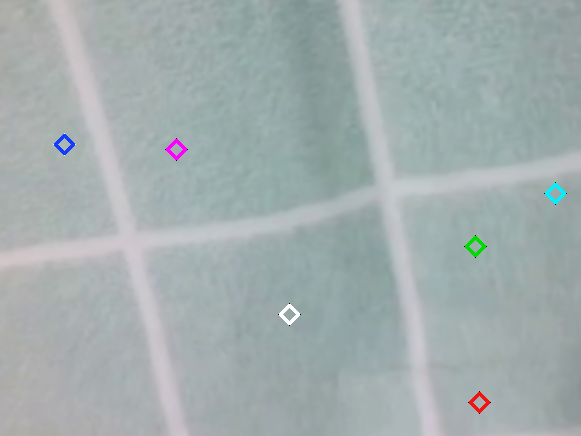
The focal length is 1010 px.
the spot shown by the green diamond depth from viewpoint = 15.0 centimetres
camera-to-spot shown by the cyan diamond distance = 14.5 centimetres
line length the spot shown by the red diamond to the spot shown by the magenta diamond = 6.3 centimetres
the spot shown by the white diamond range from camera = 15.7 centimetres
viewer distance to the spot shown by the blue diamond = 14.7 centimetres
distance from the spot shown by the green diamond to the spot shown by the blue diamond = 6.2 centimetres
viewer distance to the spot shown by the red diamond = 16.2 centimetres
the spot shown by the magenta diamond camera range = 14.6 centimetres
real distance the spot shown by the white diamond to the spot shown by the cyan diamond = 4.4 centimetres
